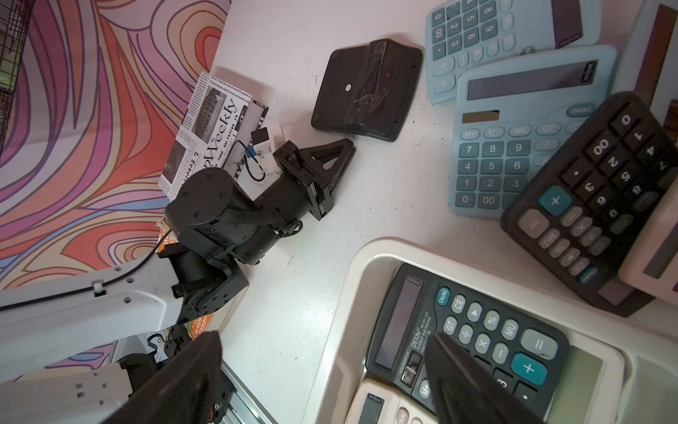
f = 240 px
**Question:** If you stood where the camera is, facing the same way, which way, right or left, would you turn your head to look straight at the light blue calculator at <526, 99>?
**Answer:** right

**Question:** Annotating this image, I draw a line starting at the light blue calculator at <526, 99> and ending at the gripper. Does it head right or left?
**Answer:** left

